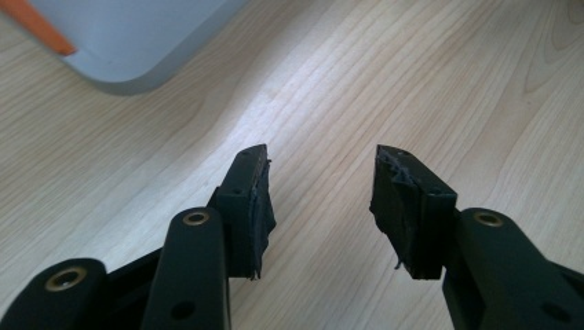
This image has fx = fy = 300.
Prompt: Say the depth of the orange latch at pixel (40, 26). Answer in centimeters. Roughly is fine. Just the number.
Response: 12

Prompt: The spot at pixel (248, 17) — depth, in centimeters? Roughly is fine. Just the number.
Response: 16

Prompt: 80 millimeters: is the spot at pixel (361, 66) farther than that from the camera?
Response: yes

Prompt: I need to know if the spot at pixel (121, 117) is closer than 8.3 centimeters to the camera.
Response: no

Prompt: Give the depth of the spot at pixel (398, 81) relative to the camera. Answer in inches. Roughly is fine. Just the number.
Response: 7

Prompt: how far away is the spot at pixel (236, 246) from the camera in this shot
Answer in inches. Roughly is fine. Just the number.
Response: 3

